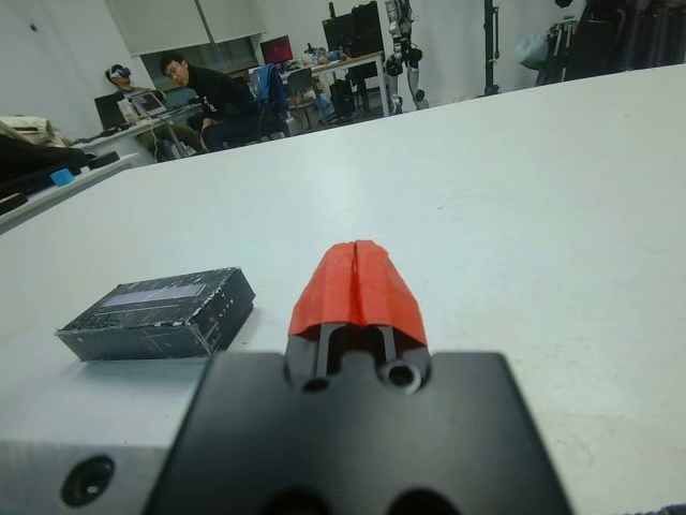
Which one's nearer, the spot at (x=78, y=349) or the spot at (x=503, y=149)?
spot at (x=78, y=349)
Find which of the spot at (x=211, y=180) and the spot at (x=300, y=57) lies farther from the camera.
spot at (x=300, y=57)
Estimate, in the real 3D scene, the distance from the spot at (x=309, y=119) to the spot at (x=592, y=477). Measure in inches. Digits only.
175.4
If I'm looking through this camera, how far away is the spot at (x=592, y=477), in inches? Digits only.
3.8
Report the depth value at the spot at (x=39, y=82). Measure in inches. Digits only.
99.5
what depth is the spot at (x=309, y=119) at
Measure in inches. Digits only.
157.7
